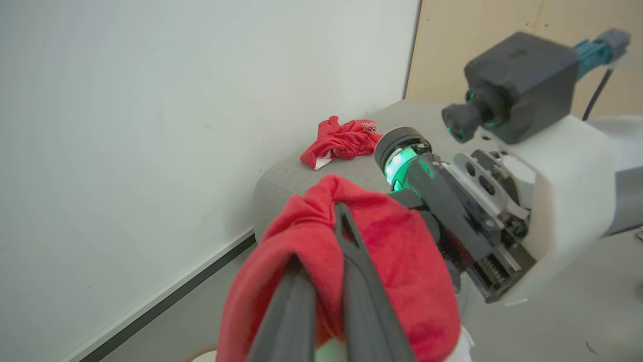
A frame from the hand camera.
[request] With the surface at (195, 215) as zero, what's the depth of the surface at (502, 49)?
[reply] roughly -0.559m
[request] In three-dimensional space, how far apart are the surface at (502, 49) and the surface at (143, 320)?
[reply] roughly 0.837m
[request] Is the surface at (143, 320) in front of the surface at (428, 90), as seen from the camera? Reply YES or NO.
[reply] YES
